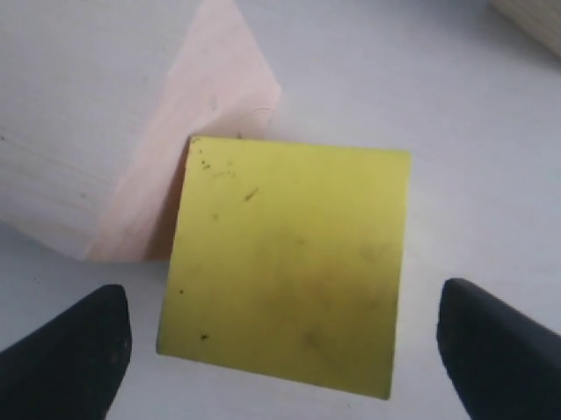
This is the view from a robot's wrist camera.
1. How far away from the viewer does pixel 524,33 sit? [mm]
162 mm
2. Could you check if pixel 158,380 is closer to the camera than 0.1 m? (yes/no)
no
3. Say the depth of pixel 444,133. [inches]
6.5 in
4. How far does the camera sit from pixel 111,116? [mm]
105 mm
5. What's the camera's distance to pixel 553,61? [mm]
160 mm
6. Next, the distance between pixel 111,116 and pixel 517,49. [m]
0.148 m
